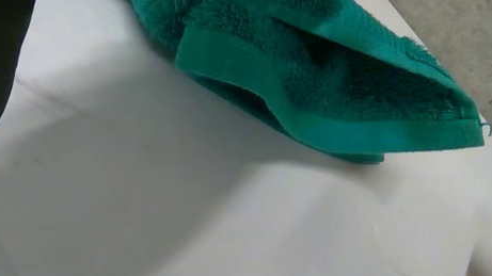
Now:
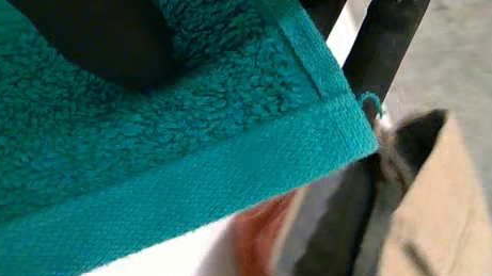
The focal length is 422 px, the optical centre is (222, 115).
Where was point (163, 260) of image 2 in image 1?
out of view
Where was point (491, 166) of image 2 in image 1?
out of view
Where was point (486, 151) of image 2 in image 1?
out of view
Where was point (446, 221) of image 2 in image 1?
out of view
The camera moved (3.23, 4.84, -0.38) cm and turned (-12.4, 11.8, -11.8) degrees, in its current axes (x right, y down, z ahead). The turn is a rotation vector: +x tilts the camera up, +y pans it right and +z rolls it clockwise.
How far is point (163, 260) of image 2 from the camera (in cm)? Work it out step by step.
Match in image 1: out of view, so can't triangulate
Estimated depth ≈ 20.3 cm
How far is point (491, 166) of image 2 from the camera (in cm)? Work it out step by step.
Match in image 1: out of view, so can't triangulate
Estimated depth ≈ 54.6 cm
